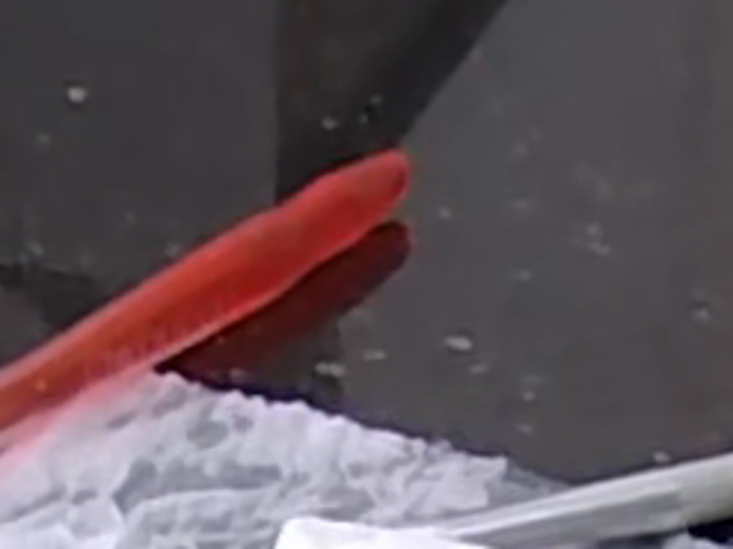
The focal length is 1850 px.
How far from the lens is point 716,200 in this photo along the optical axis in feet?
1.032

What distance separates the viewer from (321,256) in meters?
0.299

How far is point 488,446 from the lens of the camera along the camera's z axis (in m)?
0.255

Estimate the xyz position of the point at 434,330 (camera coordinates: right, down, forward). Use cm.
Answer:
(1.0, 0.9, 28.2)

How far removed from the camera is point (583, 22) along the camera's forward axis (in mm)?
948

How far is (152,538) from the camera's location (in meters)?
0.239

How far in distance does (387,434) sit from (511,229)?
62 mm

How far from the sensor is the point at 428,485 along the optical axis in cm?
24.6

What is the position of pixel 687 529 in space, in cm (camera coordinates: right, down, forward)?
(4.0, 3.2, 23.4)

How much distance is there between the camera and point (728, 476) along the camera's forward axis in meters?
0.237

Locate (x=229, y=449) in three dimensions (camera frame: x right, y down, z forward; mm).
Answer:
(-19, 24, 256)

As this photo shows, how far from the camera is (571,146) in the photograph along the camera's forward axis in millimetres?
1022

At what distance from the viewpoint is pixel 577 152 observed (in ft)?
3.376
